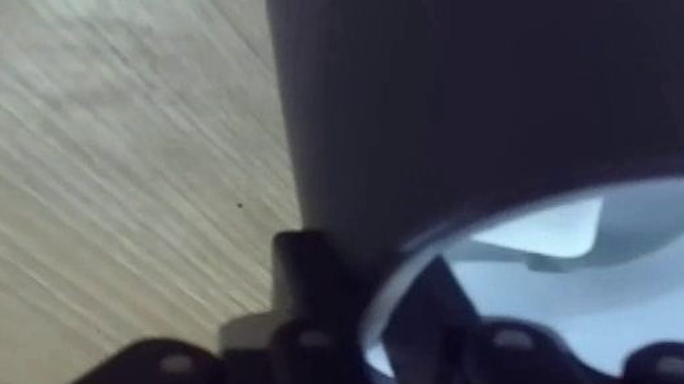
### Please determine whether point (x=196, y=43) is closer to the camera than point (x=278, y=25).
no

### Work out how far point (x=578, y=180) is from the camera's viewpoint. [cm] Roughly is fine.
13 centimeters

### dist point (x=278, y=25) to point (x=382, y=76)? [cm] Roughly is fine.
4 centimeters

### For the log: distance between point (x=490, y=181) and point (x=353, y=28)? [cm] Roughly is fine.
4 centimeters

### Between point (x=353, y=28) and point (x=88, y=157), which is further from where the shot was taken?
point (x=88, y=157)

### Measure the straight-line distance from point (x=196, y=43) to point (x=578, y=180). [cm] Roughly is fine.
11 centimeters

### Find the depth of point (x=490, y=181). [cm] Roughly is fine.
14 centimeters

